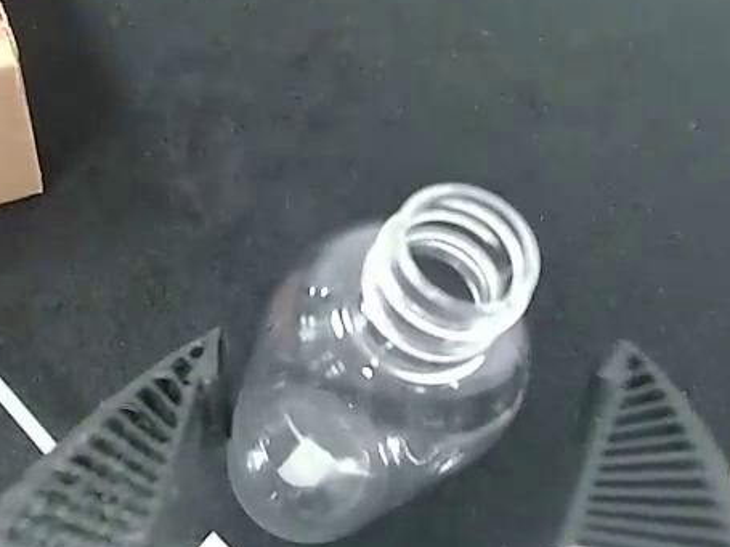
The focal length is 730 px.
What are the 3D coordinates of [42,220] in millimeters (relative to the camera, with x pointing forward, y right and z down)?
(187, -85, -14)

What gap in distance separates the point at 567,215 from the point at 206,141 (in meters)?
0.112

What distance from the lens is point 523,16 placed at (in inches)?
10.45

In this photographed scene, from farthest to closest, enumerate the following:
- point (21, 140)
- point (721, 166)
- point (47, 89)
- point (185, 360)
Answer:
point (721, 166)
point (47, 89)
point (21, 140)
point (185, 360)

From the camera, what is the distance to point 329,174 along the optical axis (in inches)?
8.47

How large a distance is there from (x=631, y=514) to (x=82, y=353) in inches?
5.16

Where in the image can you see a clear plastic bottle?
(348, 429)

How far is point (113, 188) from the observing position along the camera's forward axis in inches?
7.72

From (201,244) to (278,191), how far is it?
2.8 cm

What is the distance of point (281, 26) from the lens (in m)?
0.237

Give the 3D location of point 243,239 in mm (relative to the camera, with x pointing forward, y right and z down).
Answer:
(199, -34, -9)

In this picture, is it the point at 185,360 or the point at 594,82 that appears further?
the point at 594,82

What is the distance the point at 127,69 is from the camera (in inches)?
8.45

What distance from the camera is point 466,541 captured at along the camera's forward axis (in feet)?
0.588

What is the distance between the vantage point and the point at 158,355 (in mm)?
179

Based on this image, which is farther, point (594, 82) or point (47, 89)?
point (594, 82)

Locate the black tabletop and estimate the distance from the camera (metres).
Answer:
(276, 68), 0.228 metres

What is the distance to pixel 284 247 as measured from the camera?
0.659 ft

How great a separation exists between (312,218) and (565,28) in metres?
0.129
